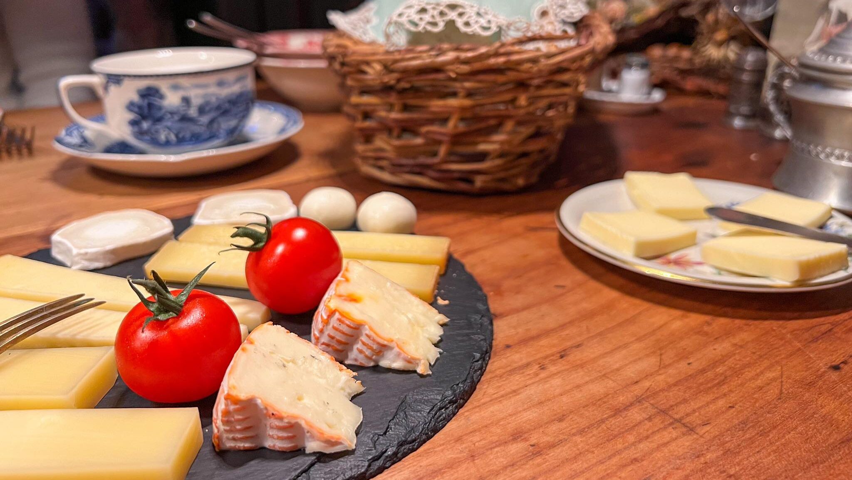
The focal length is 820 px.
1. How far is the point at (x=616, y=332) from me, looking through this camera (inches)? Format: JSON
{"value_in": 13.8}
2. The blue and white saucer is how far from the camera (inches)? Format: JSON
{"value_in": 18.8}
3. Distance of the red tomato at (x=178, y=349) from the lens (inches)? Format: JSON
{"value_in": 11.5}
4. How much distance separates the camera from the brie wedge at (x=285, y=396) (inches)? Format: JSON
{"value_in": 11.2}
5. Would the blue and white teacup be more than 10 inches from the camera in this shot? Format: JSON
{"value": true}
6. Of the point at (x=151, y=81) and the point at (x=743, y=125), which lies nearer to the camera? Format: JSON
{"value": "point at (x=151, y=81)"}
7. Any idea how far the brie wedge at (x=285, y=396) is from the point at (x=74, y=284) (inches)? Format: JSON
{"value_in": 4.9}
